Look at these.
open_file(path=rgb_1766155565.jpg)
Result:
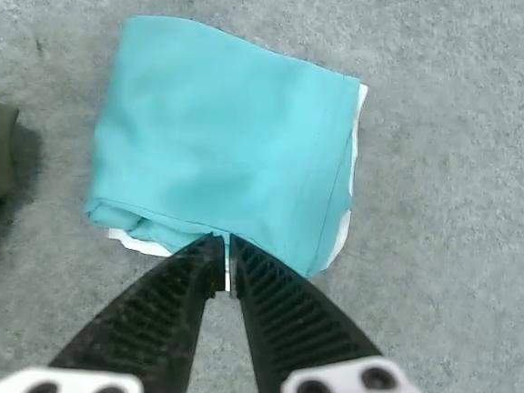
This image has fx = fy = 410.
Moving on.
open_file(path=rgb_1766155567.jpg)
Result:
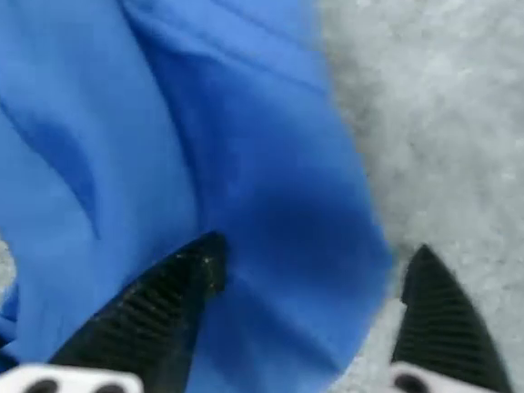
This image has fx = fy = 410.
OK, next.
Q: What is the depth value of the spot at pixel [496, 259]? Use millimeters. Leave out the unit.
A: 139
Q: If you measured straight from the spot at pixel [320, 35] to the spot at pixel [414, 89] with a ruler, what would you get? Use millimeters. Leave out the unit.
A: 28
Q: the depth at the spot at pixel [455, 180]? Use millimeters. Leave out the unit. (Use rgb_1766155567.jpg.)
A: 122
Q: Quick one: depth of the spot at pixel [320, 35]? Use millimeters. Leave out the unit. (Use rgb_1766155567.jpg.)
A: 100
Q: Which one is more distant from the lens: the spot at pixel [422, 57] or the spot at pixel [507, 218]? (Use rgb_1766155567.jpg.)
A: spot at pixel [507, 218]
